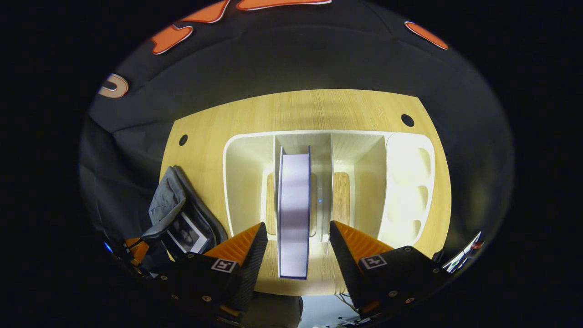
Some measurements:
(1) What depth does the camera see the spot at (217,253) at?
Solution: around 8.0 cm
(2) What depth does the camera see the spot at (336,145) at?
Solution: around 22.6 cm
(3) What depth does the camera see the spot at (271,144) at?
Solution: around 23.4 cm
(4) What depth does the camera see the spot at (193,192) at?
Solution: around 38.9 cm
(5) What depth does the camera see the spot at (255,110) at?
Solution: around 44.6 cm
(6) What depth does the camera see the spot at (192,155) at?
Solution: around 45.1 cm
